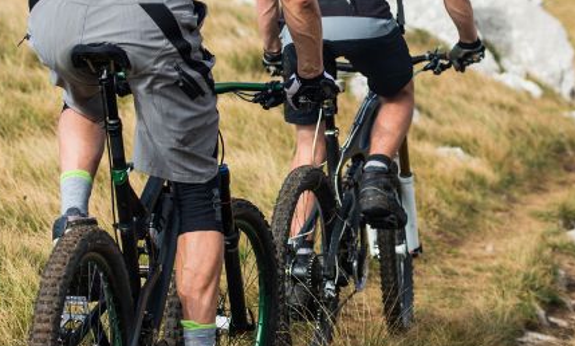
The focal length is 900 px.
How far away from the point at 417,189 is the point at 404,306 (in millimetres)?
3540

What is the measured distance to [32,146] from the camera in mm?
7757

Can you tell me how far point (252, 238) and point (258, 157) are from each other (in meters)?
4.42

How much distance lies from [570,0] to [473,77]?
196 ft

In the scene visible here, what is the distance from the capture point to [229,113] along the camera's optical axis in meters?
10.2

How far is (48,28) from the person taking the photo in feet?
10.2

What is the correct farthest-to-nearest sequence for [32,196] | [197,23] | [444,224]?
[444,224] > [32,196] > [197,23]

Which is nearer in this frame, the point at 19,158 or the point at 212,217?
the point at 212,217

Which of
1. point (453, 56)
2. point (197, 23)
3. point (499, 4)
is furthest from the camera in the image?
point (499, 4)

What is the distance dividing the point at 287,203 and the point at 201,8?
1420 mm

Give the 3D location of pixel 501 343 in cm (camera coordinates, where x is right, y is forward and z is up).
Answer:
(139, 586, -110)

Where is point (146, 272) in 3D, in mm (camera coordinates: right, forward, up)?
(-547, 3623, -386)

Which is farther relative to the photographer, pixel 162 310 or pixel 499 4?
pixel 499 4

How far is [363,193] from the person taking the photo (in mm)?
5084

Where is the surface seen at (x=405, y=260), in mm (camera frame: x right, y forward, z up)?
(735, 5613, -541)

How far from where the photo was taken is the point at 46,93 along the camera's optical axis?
9.60 meters

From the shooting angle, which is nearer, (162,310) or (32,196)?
(162,310)

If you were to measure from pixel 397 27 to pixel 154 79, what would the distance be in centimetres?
218

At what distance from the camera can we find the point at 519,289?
273 inches

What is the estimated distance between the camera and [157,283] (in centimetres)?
353

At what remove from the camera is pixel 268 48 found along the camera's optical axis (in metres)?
5.17

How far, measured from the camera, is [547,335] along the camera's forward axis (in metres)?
6.40

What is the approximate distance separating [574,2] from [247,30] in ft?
204
